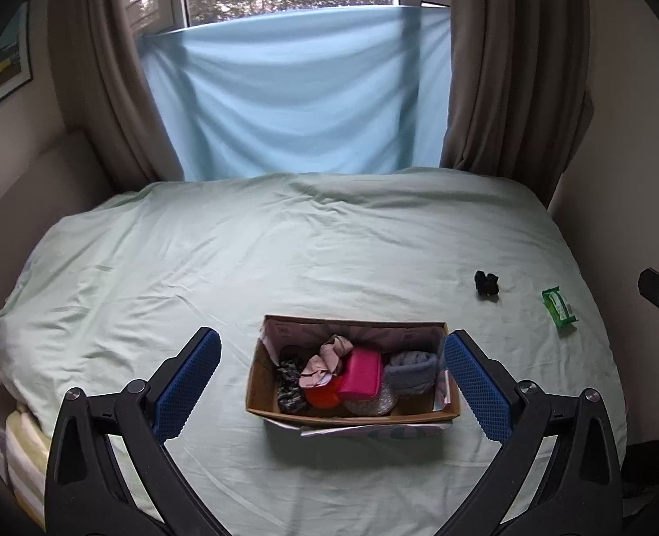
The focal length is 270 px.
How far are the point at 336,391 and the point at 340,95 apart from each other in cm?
96.0

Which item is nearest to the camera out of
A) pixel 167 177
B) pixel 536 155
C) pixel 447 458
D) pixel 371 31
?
pixel 447 458

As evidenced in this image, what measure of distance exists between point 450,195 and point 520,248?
0.898 ft

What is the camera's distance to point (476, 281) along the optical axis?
53.8 centimetres

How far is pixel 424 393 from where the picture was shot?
42.3 cm

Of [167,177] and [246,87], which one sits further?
[167,177]

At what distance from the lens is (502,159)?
0.808 m

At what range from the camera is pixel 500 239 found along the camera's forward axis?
0.645m

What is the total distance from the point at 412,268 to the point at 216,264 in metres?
0.499

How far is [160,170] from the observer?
37.10 inches

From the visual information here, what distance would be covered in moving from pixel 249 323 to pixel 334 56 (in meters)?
0.913

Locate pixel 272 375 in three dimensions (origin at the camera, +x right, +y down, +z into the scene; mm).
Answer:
(-102, 194, 446)

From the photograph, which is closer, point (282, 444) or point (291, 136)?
point (282, 444)

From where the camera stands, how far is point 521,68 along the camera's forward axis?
0.514 m

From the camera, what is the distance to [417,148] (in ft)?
3.298

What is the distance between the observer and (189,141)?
100.3 cm

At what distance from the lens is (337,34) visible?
0.661m

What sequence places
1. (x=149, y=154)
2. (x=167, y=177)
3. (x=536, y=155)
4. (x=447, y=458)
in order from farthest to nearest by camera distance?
(x=167, y=177), (x=149, y=154), (x=536, y=155), (x=447, y=458)

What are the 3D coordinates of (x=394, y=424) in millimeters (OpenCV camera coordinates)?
(90, 221, 320)

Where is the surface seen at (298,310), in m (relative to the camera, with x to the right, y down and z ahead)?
(-0.066, 0.092, 0.563)

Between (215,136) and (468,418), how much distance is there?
1.289 meters

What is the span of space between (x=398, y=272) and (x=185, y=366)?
0.570 m

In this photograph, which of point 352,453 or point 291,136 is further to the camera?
point 291,136
